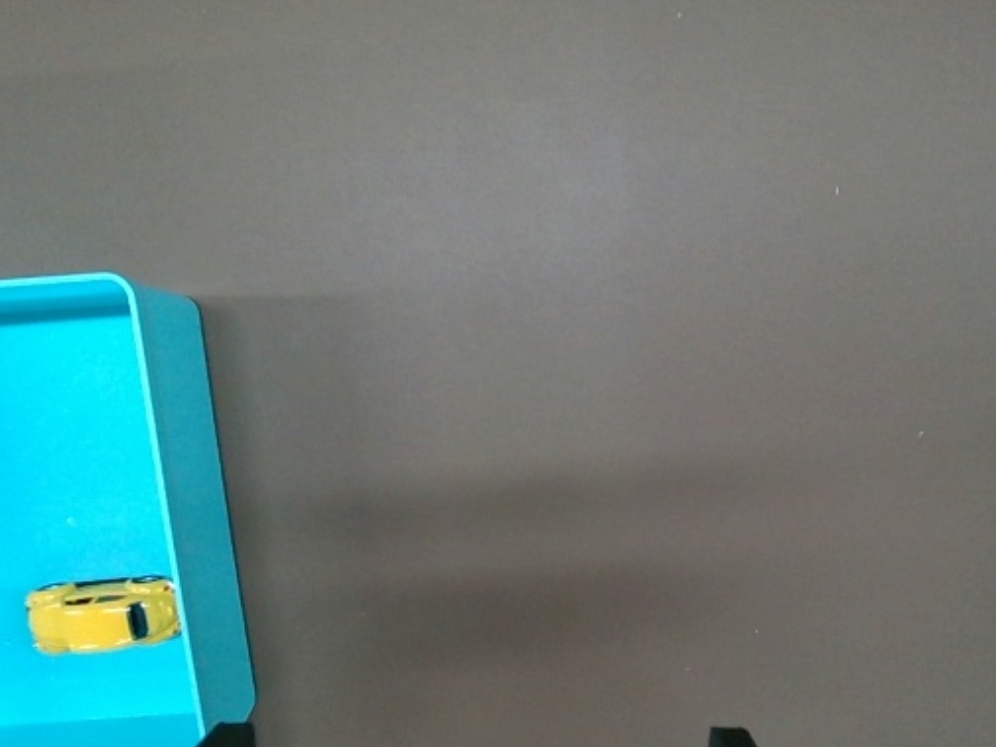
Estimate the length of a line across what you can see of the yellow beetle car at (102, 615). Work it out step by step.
Physical size ≈ 4.9 cm
Opposite edges: (100, 581), (106, 652)
Size in the image = √((106 − 100)² + (652 − 581)²) = 71 px
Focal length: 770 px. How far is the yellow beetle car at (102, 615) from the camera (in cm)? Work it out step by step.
Distance = focal length × physical size ÷ size in the image = 770 × 4.9 ÷ 71 = 53.1 cm
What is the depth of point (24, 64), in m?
0.480
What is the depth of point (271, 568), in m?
0.545
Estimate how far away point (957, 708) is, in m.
0.567
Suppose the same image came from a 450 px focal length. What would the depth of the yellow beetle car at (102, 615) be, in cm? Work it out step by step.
Distance = focal length × physical size ÷ size in the image = 450 × 4.9 ÷ 71 = 31.1 cm
